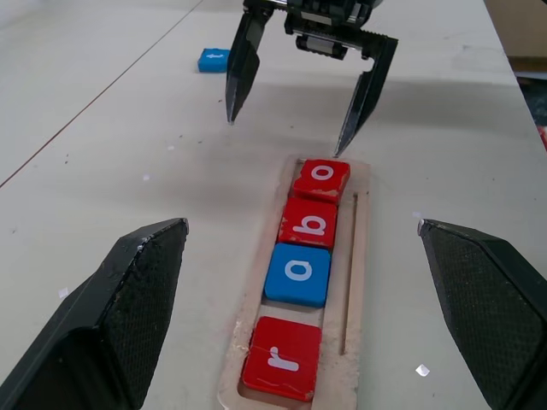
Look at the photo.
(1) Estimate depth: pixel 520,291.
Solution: It's about 6.3 centimetres away.
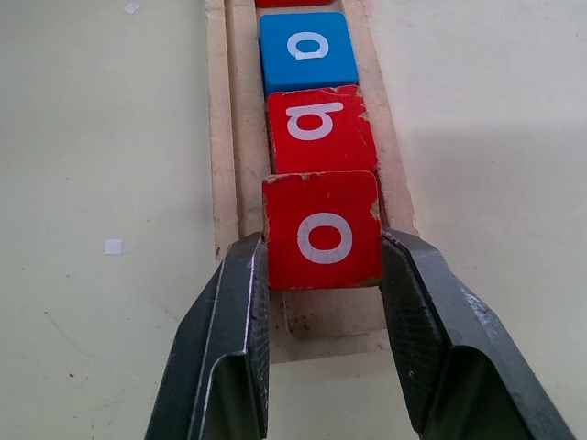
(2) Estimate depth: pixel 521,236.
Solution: It's about 11.3 centimetres away.
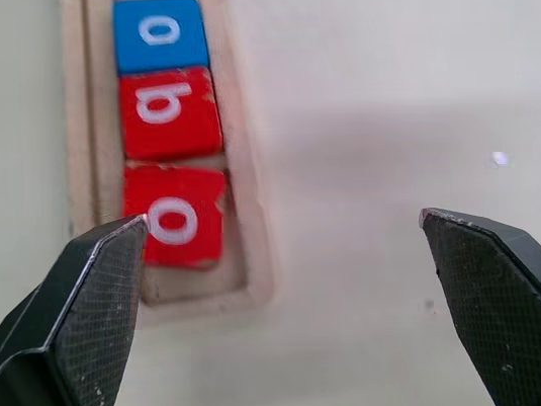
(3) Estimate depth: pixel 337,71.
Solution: It's about 15.5 centimetres away.
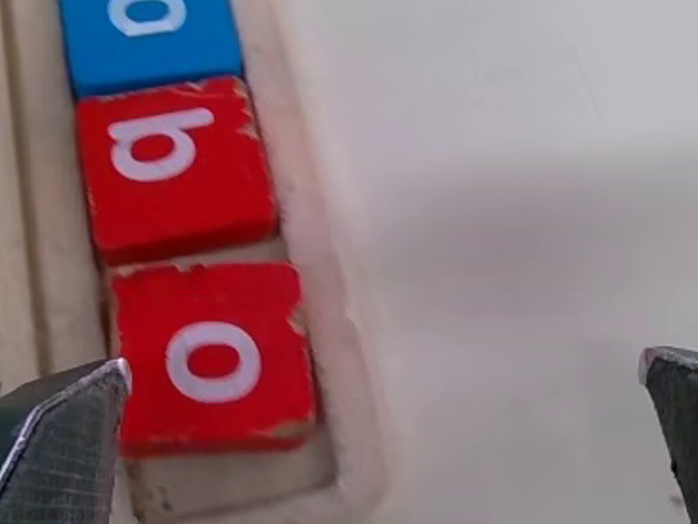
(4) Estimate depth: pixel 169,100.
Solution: It's about 14.2 centimetres away.
